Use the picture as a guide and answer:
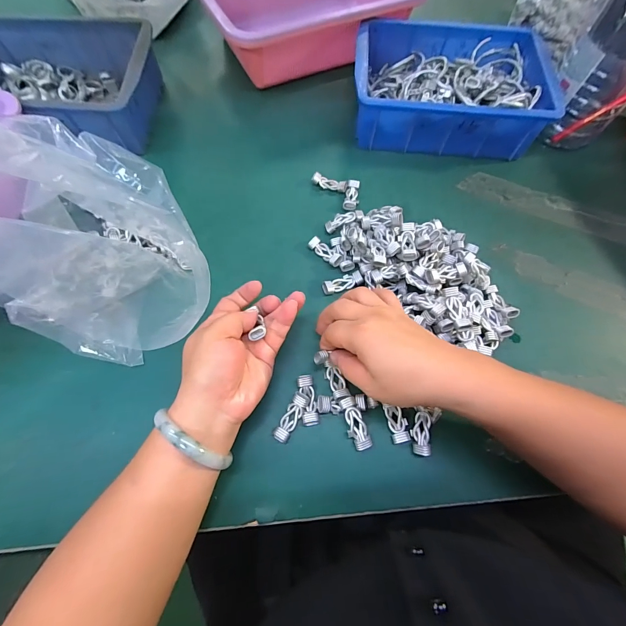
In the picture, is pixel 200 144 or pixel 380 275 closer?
pixel 380 275

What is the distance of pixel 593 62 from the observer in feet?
1.19

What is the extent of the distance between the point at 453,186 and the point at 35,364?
1.654ft

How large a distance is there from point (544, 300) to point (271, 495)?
342mm

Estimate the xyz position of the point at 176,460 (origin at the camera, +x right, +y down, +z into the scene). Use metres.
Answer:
(-0.095, 0.103, 0.223)

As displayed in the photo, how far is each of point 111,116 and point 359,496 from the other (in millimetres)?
482

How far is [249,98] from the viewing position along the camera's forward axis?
48.1cm

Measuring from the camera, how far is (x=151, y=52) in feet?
1.38

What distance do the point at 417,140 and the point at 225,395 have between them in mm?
388

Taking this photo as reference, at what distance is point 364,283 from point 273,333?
0.12m

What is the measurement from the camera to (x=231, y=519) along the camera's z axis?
26.3cm

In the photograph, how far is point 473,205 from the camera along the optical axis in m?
0.40

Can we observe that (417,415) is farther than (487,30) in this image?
No

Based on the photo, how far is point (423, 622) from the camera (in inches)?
6.55

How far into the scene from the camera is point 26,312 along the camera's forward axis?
306mm

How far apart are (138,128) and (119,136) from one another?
2.7cm

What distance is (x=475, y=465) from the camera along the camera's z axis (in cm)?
28.8

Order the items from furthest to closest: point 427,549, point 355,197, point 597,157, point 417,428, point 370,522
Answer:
point 597,157
point 355,197
point 370,522
point 417,428
point 427,549

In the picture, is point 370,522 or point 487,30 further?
point 487,30

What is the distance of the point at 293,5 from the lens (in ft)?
1.78

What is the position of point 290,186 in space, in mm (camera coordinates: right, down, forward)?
(-29, -163, 409)

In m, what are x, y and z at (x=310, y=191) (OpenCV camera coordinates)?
(-0.003, -0.154, 0.405)

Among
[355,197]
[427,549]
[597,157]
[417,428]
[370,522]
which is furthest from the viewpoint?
[597,157]
